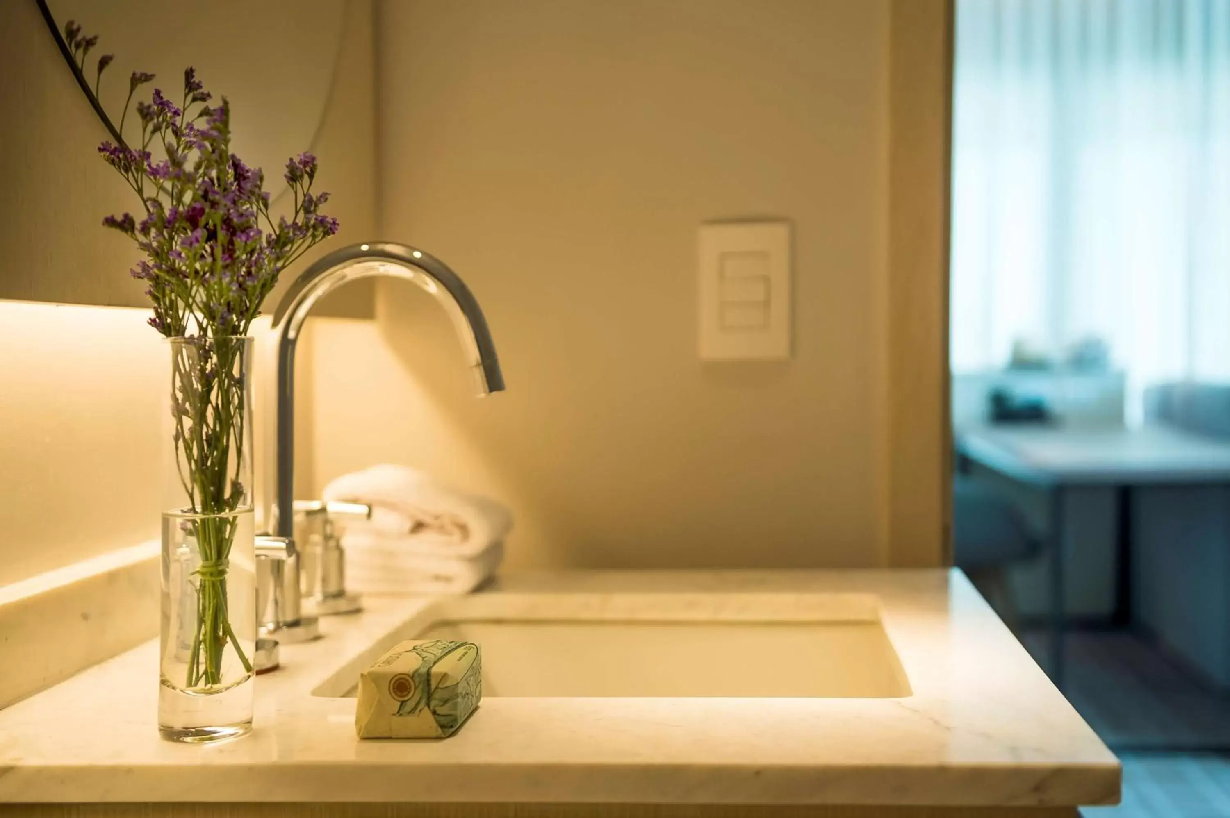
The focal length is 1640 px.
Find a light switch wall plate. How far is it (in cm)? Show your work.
Position in the image: (744, 290)
Opposite edges: (743, 359), (745, 221)
Size in the image = √((745 - 743)² + (359 - 221)²) = 138 px
Real size ≈ 10.6 cm
Distance = focal length · real size / size in the image = 1640 · 10.6 / 138 = 126.0 cm
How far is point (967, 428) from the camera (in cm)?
159.5
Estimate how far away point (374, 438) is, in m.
1.309
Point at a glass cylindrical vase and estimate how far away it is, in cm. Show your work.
Position in the image: (207, 544)
Opposite edges: (203, 739), (210, 337)
Size in the image = √((210 - 203)² + (739 - 337)²) = 402 px
Real size ≈ 21.3 cm
Distance = focal length · real size / size in the image = 1640 · 21.3 / 402 = 86.9 cm
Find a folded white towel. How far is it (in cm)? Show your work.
Position in the image: (420, 513)
Opposite edges: (326, 489), (506, 533)
Size in the image = √((506 - 326)² + (533 - 489)²) = 185 px
Real size ≈ 12.9 cm
Distance = focal length · real size / size in the image = 1640 · 12.9 / 185 = 114.4 cm
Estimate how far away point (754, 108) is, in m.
1.264
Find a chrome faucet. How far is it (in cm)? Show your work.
Position in the image: (283, 397)
Opposite edges: (261, 634), (408, 246)
Size in the image = √((408 - 261)² + (634 - 246)²) = 415 px
Real size ≈ 25.7 cm
Distance = focal length · real size / size in the image = 1640 · 25.7 / 415 = 101.6 cm
